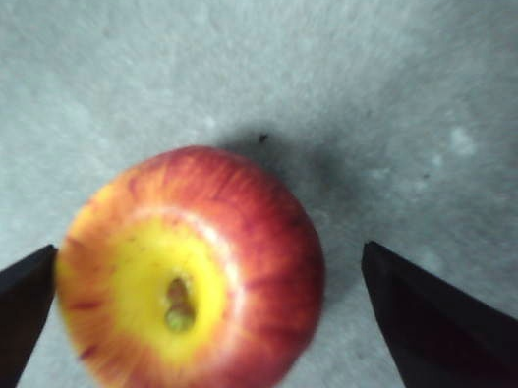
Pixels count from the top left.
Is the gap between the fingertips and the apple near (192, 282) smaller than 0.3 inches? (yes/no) no
